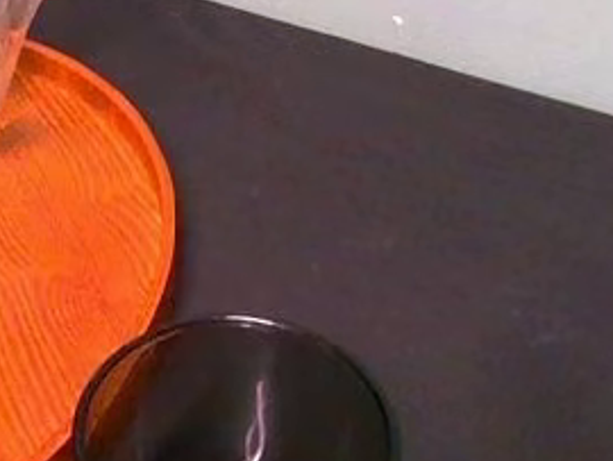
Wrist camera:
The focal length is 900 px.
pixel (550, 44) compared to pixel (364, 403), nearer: pixel (364, 403)
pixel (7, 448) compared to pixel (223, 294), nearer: pixel (7, 448)
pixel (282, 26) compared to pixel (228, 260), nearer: pixel (228, 260)
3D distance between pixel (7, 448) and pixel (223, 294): 0.090 m
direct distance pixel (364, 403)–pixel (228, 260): 0.125 m
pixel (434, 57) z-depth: 0.445 m
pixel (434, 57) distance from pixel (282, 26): 0.077 m
